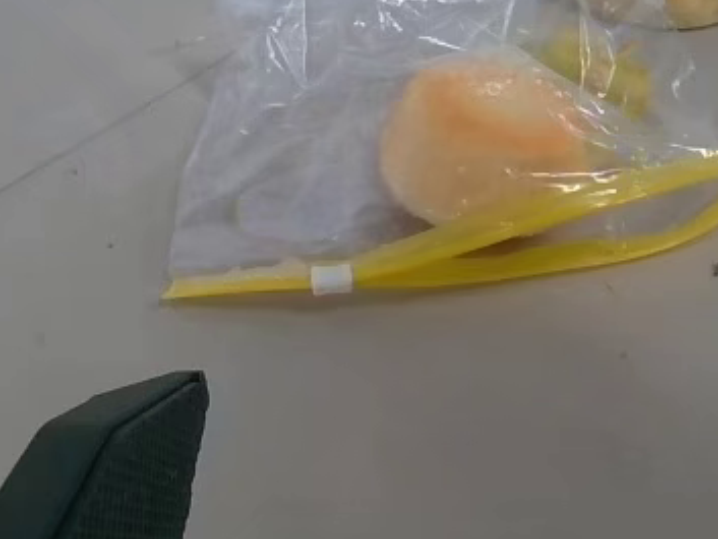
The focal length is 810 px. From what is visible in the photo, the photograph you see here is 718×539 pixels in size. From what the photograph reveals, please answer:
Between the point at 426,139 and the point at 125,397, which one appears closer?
the point at 125,397

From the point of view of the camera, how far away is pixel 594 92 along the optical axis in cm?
28.8

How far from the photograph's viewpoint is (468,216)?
233 mm

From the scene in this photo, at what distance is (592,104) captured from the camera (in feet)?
0.870

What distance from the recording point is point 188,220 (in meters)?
0.248

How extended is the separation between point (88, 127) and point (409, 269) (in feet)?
0.423

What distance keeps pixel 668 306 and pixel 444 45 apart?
0.124 metres

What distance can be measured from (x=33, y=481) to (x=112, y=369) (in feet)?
0.480

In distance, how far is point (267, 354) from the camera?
21.4 centimetres

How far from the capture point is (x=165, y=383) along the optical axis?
95 mm

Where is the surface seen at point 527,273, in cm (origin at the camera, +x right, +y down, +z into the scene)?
(4.9, 0.2, 23.3)

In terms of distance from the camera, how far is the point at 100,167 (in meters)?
0.268

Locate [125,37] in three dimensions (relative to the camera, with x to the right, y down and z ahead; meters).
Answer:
(-0.089, -0.088, 0.321)

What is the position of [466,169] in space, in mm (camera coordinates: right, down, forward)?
(32, -29, 238)

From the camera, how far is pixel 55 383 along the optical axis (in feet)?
0.684

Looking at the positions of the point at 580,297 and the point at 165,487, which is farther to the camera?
the point at 580,297

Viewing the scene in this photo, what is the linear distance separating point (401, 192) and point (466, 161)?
2.2 cm

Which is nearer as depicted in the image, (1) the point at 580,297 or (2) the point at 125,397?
(2) the point at 125,397

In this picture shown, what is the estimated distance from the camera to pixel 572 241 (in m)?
0.243

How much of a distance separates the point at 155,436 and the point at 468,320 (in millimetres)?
147

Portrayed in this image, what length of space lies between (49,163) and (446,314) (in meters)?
0.141
